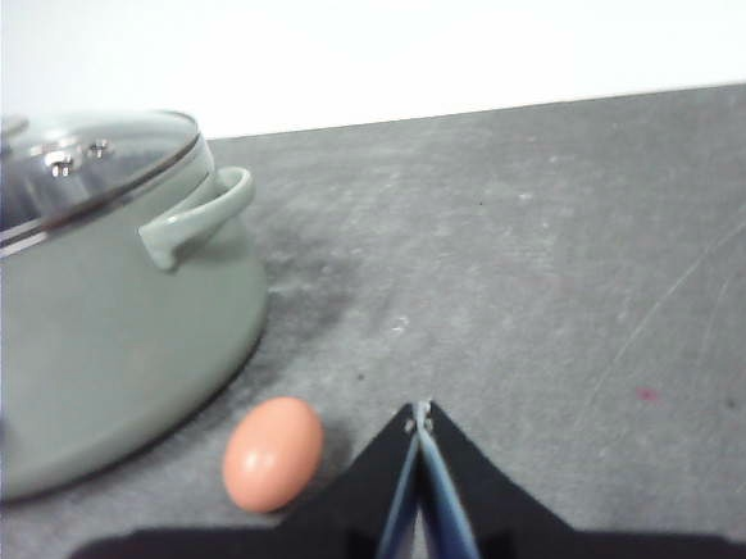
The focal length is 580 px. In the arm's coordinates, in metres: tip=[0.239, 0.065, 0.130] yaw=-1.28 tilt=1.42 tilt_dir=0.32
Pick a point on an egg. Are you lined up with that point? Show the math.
Egg: pixel (272, 458)
Where the gripper would land, going straight down: below the image
Gap right in the image ≈ -0.083 m
Gap up in the image ≈ 0.090 m
Image right, in the arm's axes = (cos(yaw), sin(yaw)) = (cos(-1.28), sin(-1.28)) = (0.287, -0.958)
Image up, in the arm's axes = (-sin(yaw), cos(yaw)) = (0.958, 0.287)
Move = gap right × image right + gap up × image up = -0.083 × (0.287, -0.958) + 0.090 × (0.958, 0.287) = (0.062, 0.105) m
Goal = tip + move = (0.239, 0.065) + (0.062, 0.105) = (0.301, 0.170) m
Length of the move = √(0.062² + 0.105²) = 0.122 m
Lined up (within 0.02 m)? 0.122 ≥ 0.02, so no
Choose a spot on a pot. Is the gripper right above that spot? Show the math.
Pot: pixel (135, 285)
Where the gripper would land, going straight down: below the image
Gap right in the image ≈ -0.144 m
Gap up in the image ≈ 0.147 m
Image right, in the arm's axes = (cos(yaw), sin(yaw)) = (cos(-1.28), sin(-1.28)) = (0.287, -0.958)
Image up, in the arm's axes = (-sin(yaw), cos(yaw)) = (0.958, 0.287)
Move = gap right × image right + gap up × image up = -0.144 × (0.287, -0.958) + 0.147 × (0.958, 0.287) = (0.099, 0.180) m
Goal = tip + move = (0.239, 0.065) + (0.099, 0.180) = (0.338, 0.245) m
Length of the move = √(0.099² + 0.180²) = 0.205 m
Lined up (within 0.02 m)? 0.205 ≥ 0.02, so no
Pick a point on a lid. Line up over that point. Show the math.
Lid: pixel (67, 166)
Where the gripper would land, going straight down: below the image
Gap right in the image ≈ -0.243 m
Gap up in the image ≈ 0.289 m
Image right, in the arm's axes = (cos(yaw), sin(yaw)) = (cos(-1.28), sin(-1.28)) = (0.287, -0.958)
Image up, in the arm's axes = (-sin(yaw), cos(yaw)) = (0.958, 0.287)
Move = gap right × image right + gap up × image up = -0.243 × (0.287, -0.958) + 0.289 × (0.958, 0.287) = (0.207, 0.316) m
Goal = tip + move = (0.239, 0.065) + (0.207, 0.316) = (0.446, 0.381) m
Length of the move = √(0.207² + 0.316²) = 0.378 m
Lined up before moving (within 0.02 m)? 0.378 ≥ 0.02, so no
